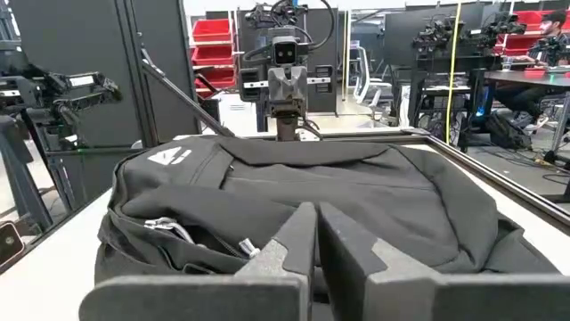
The spot at (485, 149) and the spot at (217, 266): distance?
Options: 5801 mm | 4022 mm | 8367 mm | 12067 mm
Answer:
4022 mm
Give the depth of the spot at (485, 149) relative to the camera.
Options: 3415 mm | 5697 mm
Answer:
3415 mm
Give me the range from the camera to the spot at (217, 266).
Options: 221 mm | 356 mm
Answer:
221 mm
How far is the spot at (522, 168) from me, looking through this camera?
Options: 4458 mm | 6938 mm | 2865 mm
Answer:
2865 mm
The spot at (538, 241) is how far from the camera?
Options: 372 mm | 1215 mm | 673 mm
Answer:
372 mm
Find the distance between the spot at (536, 29) and the camera.
Options: 2874 mm | 10158 mm | 5403 mm | 1529 mm
Answer:
2874 mm
How far away does the spot at (272, 279) sit from the point where this was shot?
Options: 22 mm | 35 mm | 8 mm | 13 mm
Answer:
35 mm
Quick one: depth of the spot at (39, 299)?
Options: 656 mm | 308 mm | 144 mm | 1400 mm
Answer:
308 mm
